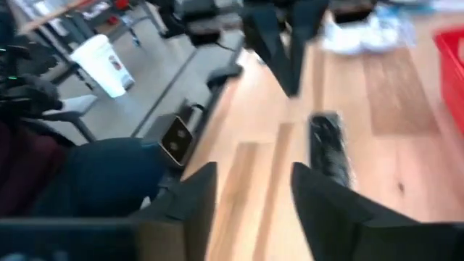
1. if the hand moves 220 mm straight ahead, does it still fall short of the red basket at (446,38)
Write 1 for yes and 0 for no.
0
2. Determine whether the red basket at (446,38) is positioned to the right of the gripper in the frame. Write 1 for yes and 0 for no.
1
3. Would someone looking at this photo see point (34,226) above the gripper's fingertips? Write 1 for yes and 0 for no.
0
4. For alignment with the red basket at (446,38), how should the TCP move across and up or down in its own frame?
right 156 mm, up 59 mm
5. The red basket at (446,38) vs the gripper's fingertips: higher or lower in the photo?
higher
